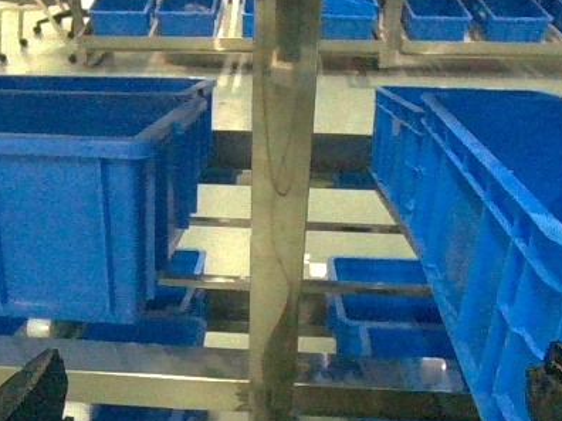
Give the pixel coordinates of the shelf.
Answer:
(277, 156)

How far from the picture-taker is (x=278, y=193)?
374 mm

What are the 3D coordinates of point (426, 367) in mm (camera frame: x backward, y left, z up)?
(-479, -121, -132)

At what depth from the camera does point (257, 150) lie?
36.2 cm

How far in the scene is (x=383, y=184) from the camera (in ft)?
2.810

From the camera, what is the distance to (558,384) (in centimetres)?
9.5

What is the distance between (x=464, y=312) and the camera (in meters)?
0.465

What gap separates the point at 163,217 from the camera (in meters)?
0.565

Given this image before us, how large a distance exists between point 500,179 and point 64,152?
0.325m

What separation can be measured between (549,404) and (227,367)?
0.395 m

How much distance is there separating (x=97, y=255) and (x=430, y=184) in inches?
14.27

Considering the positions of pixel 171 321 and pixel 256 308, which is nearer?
pixel 256 308

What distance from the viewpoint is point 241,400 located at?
46.9cm

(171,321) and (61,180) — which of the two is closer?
(61,180)

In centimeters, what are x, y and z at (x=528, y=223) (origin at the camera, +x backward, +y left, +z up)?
(-36.1, -15.3, -0.8)

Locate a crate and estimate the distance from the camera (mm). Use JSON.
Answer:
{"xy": [0, 193], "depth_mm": 467}

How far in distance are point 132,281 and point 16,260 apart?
0.103 m

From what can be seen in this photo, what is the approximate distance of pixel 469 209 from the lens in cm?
48.3

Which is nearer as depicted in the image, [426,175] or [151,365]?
[151,365]
